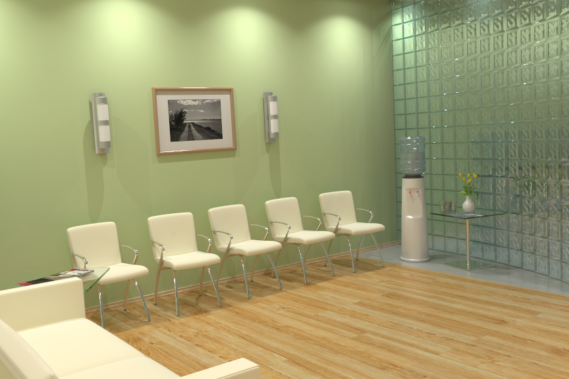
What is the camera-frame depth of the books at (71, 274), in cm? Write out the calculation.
Edges: (43, 277), (93, 272)
Actual span parallel to the image plane ≈ 39.5 cm
Span in the image = √((93 − 43)² + (277 − 272)²) = 50 px
Focal length ≈ 580 px
Depth = focal length × actual span / span in the image = 580 × 39.5 / 50 = 458.2 cm
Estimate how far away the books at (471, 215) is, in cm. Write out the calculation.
Edges: (463, 215), (482, 215)
Actual span parallel to the image plane ≈ 20.8 cm
Span in the image = 482 − 463 = 19 px
Depth = focal length × actual span / span in the image = 580 × 20.8 / 19 = 634.9 cm
